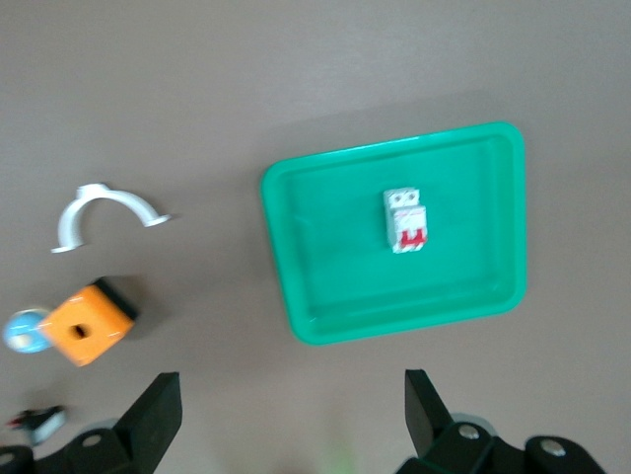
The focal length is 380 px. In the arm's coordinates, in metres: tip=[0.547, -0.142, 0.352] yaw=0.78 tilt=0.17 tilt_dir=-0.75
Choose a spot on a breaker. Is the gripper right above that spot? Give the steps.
Breaker: pixel (404, 220)
Spot straight below the gripper: (304, 206)
Gap right in the image: about 0.120 m
Gap up in the image: about -0.006 m
Image right, in the arm's axes = (cos(yaw), sin(yaw)) = (cos(0.78), sin(0.78)) = (0.711, 0.703)
Image up, in the arm's axes = (-sin(yaw), cos(yaw)) = (-0.703, 0.711)
Move = gap right * image right + gap up * image up = 0.120 * (0.711, 0.703) + (-0.006) * (-0.703, 0.711) = (0.090, 0.080) m
New position = tip + move = (0.547, -0.142) + (0.090, 0.080) = (0.637, -0.062) m
Length of the move = sqrt(0.090^2 + 0.080^2) = 0.120 m
Lined up (within 0.02 m)? 0.120 >= 0.02, so no
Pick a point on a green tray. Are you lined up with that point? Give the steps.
Green tray: pixel (297, 286)
Spot straight below the gripper: (304, 206)
Gap right in the image: about -0.012 m
Gap up in the image: about -0.108 m
Image right, in the arm's axes = (cos(yaw), sin(yaw)) = (cos(0.78), sin(0.78)) = (0.711, 0.703)
Image up, in the arm's axes = (-sin(yaw), cos(yaw)) = (-0.703, 0.711)
Move = gap right * image right + gap up * image up = -0.012 * (0.711, 0.703) + (-0.108) * (-0.703, 0.711) = (0.067, -0.085) m
New position = tip + move = (0.547, -0.142) + (0.067, -0.085) = (0.614, -0.227) m
Length of the move = sqrt(0.067^2 + (-0.085)^2) = 0.108 m
Lined up (within 0.02 m)? 0.108 >= 0.02, so no
